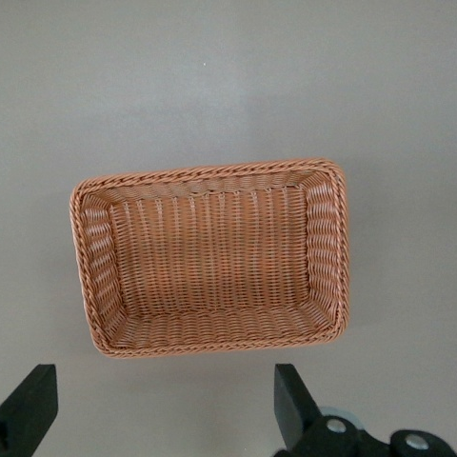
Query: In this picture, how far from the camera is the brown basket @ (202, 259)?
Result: about 525 mm
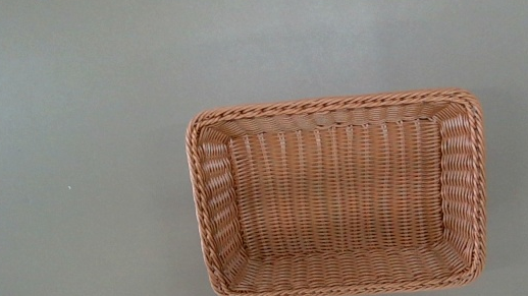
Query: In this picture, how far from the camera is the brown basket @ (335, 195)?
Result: about 524 mm
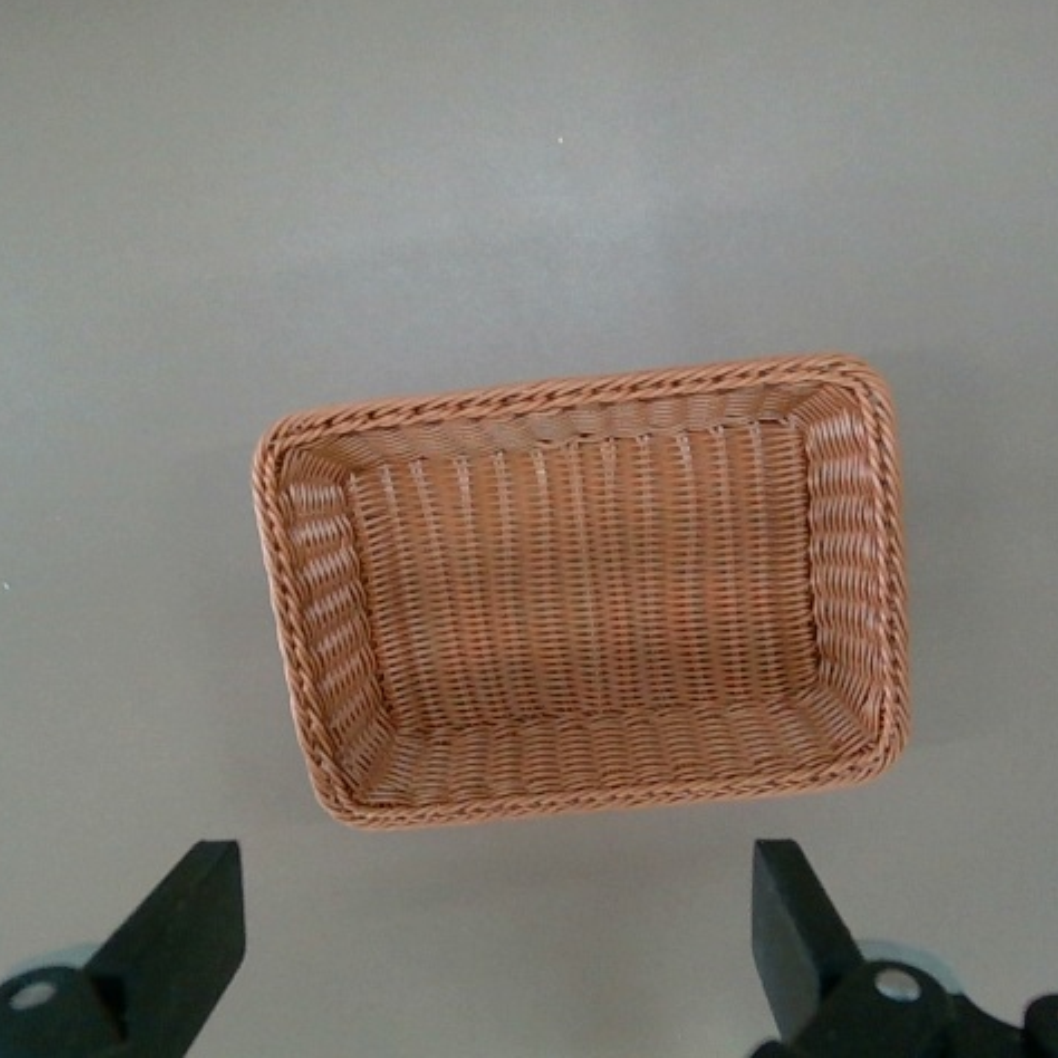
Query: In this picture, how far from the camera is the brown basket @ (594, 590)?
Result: about 528 mm
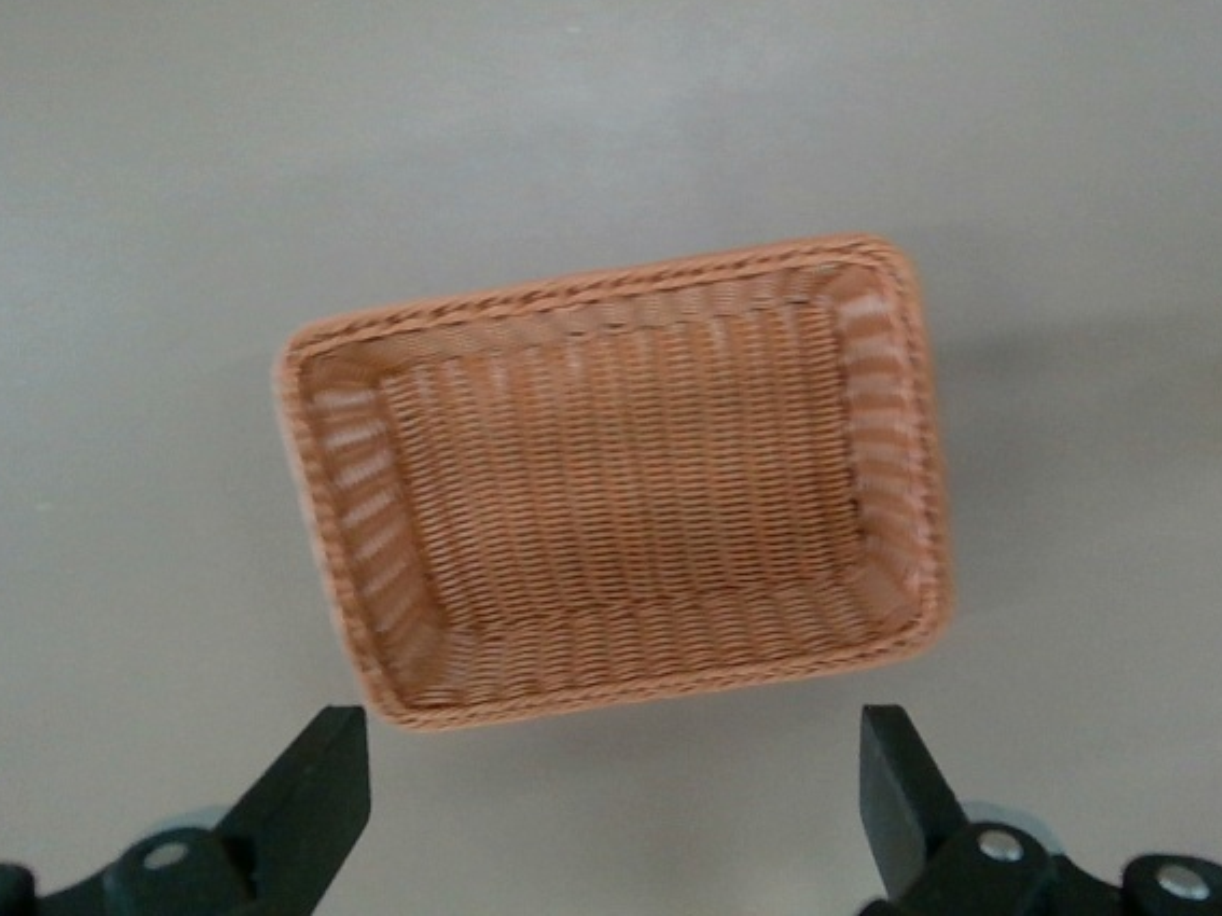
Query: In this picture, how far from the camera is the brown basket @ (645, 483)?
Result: about 510 mm
